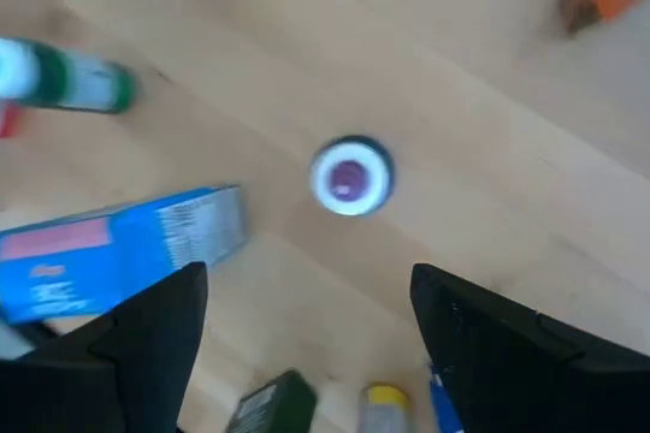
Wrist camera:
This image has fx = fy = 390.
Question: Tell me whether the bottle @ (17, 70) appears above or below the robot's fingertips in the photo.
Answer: above

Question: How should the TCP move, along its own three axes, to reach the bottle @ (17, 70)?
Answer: left: 0.134 metres, up: 0.055 metres, forward: 0.101 metres

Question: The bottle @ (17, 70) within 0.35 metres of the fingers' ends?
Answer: yes

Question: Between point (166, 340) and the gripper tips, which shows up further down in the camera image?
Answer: point (166, 340)

